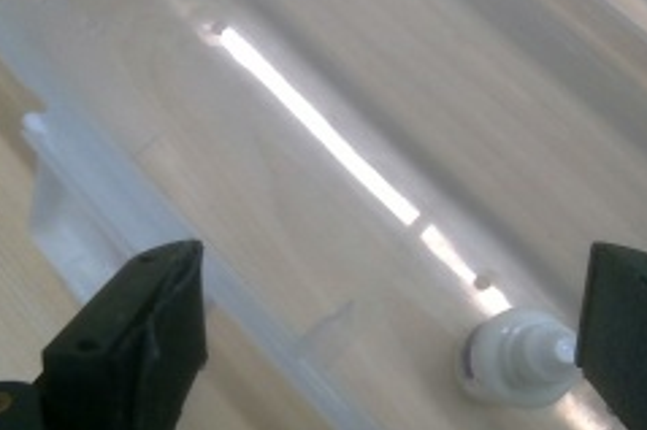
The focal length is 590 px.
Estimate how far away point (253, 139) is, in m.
0.26
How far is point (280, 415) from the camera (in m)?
0.23
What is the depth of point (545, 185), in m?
0.25
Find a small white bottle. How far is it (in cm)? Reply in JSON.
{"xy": [518, 371], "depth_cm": 17.9}
